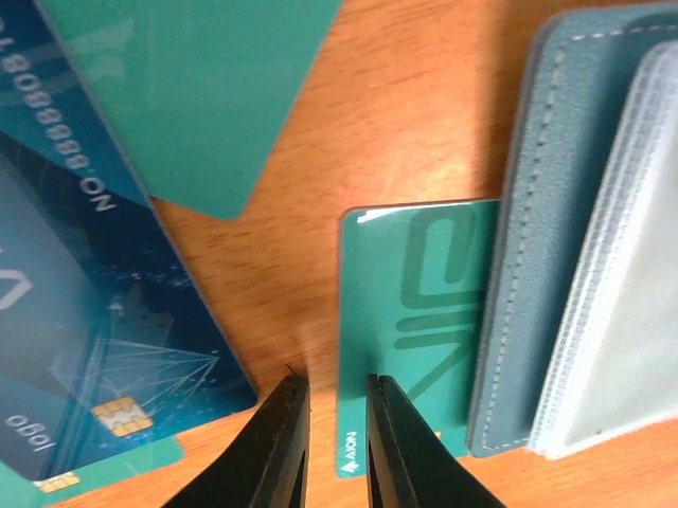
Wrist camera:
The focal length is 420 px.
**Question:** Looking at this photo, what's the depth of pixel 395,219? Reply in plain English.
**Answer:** From the lens, pixel 395,219 is about 0.076 m away.

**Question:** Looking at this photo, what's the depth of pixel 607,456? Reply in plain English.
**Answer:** From the lens, pixel 607,456 is about 0.145 m away.

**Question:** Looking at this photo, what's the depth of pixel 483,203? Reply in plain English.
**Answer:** From the lens, pixel 483,203 is about 0.078 m away.

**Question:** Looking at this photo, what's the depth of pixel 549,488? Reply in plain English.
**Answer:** From the lens, pixel 549,488 is about 0.150 m away.

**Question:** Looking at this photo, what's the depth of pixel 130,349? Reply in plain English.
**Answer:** From the lens, pixel 130,349 is about 0.079 m away.

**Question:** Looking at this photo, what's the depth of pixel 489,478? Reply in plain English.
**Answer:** From the lens, pixel 489,478 is about 0.137 m away.

